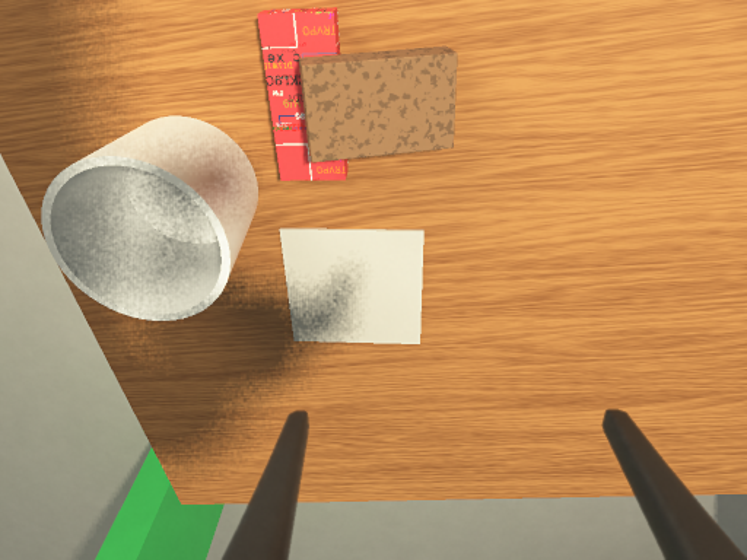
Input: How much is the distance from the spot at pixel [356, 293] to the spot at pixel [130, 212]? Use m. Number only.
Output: 0.157
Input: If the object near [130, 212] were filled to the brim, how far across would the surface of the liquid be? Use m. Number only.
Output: 0.088
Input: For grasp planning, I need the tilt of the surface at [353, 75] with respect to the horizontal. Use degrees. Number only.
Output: 15
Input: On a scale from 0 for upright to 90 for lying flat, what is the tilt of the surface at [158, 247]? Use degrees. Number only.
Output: 3
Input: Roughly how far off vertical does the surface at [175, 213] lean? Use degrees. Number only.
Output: 90
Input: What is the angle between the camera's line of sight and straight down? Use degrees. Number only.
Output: 34
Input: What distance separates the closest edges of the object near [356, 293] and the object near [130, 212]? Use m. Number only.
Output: 0.019
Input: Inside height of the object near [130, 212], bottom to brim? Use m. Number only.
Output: 0.073
